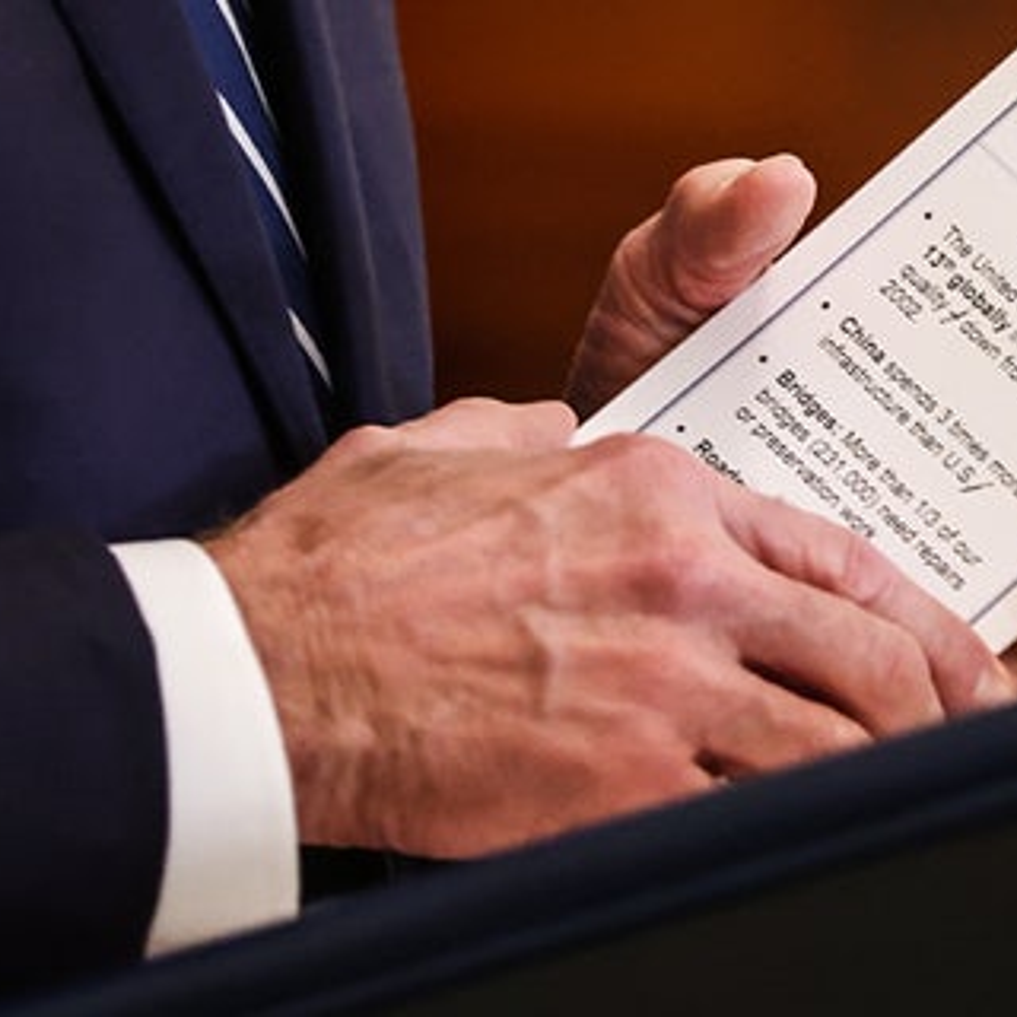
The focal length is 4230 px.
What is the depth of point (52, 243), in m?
0.908
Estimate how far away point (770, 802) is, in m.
0.553
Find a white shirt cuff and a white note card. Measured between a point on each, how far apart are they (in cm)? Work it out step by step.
White shirt cuff: pixel (214, 754), depth ≈ 77.0 cm
White note card: pixel (996, 348), depth ≈ 92.4 cm
Difference in the image plane ≈ 16.9 cm
Depth difference = 92.4 − 77.0 = 15.4 cm
Distance = √(difference in the image plane² + depth difference²) = √(16.9² + 15.4²) = 22.9 cm
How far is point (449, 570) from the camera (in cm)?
85.8
